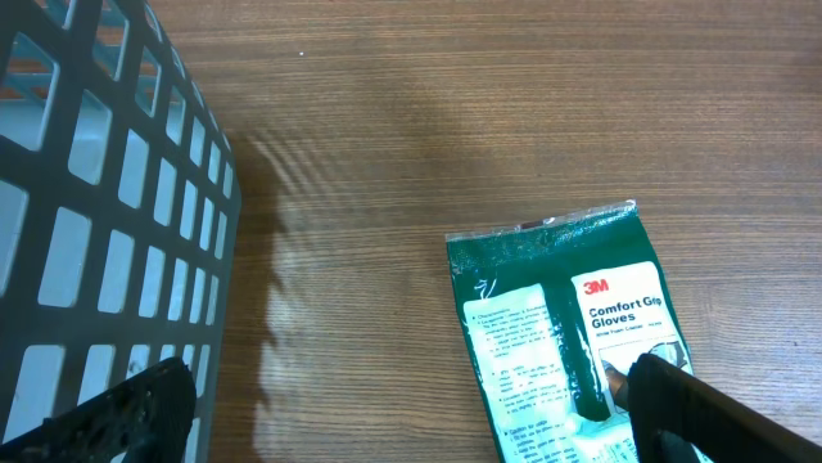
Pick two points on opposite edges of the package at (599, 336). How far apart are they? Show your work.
Real size ~ 13.0 cm
Opposite edges: (472, 361), (677, 322)
Apparent size = sqrt((677 - 472)**2 + (361 - 322)**2) = 209 px
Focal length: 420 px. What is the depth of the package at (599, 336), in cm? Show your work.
Depth = focal length * real size / apparent size = 420 * 13.0 / 209 = 26.1 cm
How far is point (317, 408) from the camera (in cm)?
25.8
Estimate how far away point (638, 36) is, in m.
0.330
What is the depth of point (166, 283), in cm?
17.6
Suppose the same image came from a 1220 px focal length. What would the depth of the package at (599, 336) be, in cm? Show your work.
Depth = focal length * real size / apparent size = 1220 * 13.0 / 209 = 75.9 cm
